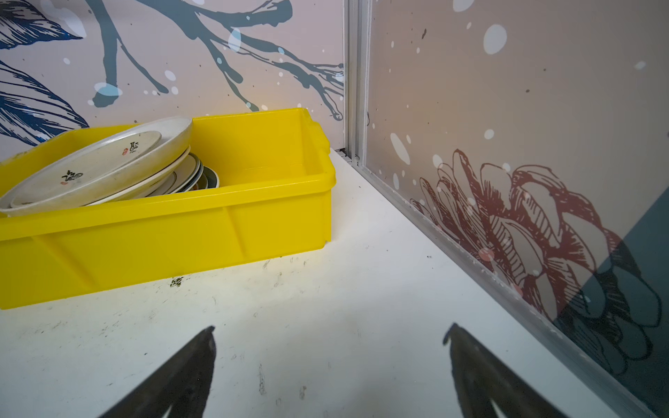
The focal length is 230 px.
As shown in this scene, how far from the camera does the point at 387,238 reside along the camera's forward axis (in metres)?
0.30

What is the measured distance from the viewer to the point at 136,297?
24.1cm

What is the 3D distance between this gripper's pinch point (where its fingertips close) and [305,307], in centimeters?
14.2

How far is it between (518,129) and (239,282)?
0.32 meters

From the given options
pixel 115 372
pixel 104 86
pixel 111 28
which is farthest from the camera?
pixel 104 86

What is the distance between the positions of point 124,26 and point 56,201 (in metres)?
0.27

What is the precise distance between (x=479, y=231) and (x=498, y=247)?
27 millimetres

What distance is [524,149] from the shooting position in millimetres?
227

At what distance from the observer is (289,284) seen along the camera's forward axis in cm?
24.9

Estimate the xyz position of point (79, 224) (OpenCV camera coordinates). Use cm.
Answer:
(-20.6, 1.4, 19.0)

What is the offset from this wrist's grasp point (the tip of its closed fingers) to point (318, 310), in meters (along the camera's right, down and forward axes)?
(-0.013, 0.044, 0.131)

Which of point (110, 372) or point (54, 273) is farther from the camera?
point (54, 273)

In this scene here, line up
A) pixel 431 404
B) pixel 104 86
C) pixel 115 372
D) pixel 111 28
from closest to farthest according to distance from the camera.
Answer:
1. pixel 431 404
2. pixel 115 372
3. pixel 111 28
4. pixel 104 86

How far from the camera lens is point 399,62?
1.174 ft

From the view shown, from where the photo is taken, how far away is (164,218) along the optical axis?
20.9 cm

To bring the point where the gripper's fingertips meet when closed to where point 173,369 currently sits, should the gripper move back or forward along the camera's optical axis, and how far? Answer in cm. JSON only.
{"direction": "back", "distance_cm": 2.3}

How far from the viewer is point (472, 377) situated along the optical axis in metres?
0.08

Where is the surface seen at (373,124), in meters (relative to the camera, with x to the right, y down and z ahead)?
(0.081, -0.152, 0.472)

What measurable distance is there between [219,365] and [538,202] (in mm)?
320

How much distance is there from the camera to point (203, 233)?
229mm

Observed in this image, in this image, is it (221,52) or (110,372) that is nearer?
(110,372)

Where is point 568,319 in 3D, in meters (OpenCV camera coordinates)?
(0.237, 0.108, 0.236)

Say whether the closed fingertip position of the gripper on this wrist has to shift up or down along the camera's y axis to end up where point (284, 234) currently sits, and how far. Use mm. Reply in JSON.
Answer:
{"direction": "up", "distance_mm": 21}

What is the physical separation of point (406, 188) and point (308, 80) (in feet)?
0.88

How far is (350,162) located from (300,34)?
24.1cm

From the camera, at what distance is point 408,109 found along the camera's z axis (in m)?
0.36

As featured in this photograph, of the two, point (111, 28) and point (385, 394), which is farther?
point (111, 28)
